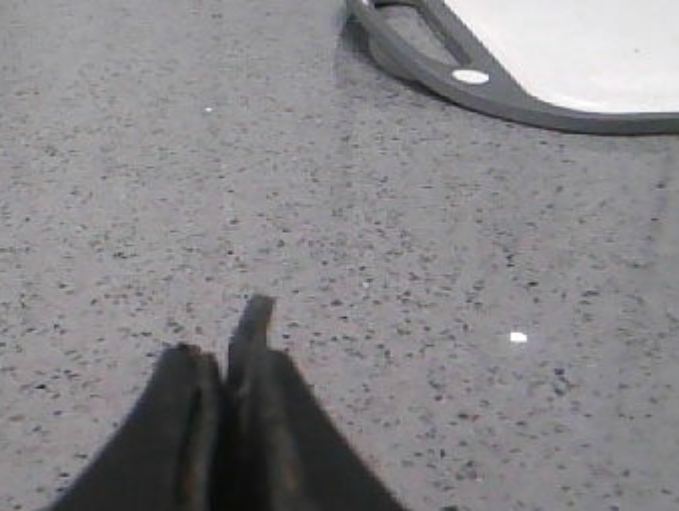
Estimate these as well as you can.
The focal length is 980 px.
Prompt: what depth is point (483, 473) at
[A] 45.3 cm
[B] 31.6 cm
[C] 22.1 cm
[D] 15.4 cm
Response: C

Prompt: Give the range difference of point (677, 55) relative to point (499, 159).
[A] 36.8 cm
[B] 18.4 cm
[C] 4.6 cm
[D] 9.2 cm
Response: D

Prompt: How much deeper does point (643, 25) sit in the image than point (665, 145)?
[A] 4.7 cm
[B] 3.1 cm
[C] 11.2 cm
[D] 7.3 cm
Response: C

Prompt: Can you estimate how far point (485, 191) is from point (421, 63)?
[A] 5.2 cm
[B] 9.9 cm
Response: B

